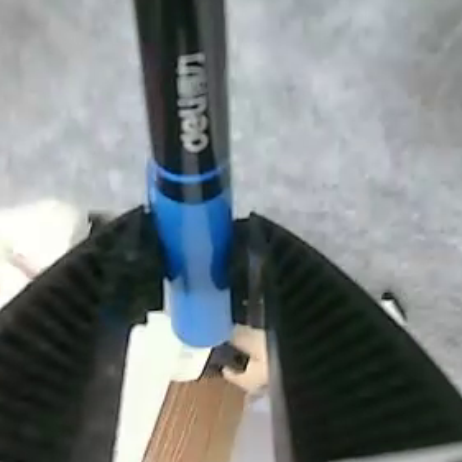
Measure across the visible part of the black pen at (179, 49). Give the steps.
True size ≈ 1.2 cm
Edge pixels: (141, 50), (226, 48)
Size in the image = √((226 - 141)² + (50 - 48)²) = 85 px
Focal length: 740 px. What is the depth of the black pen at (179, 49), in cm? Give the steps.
Depth = focal length · true size / size in the image = 740 · 1.2 / 85 = 10.4 cm
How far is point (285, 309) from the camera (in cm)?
11.0
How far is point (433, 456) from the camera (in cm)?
7.7
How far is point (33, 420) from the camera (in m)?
0.09
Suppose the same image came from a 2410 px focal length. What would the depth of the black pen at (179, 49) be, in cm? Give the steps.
Depth = focal length · true size / size in the image = 2410 · 1.2 / 85 = 34.0 cm
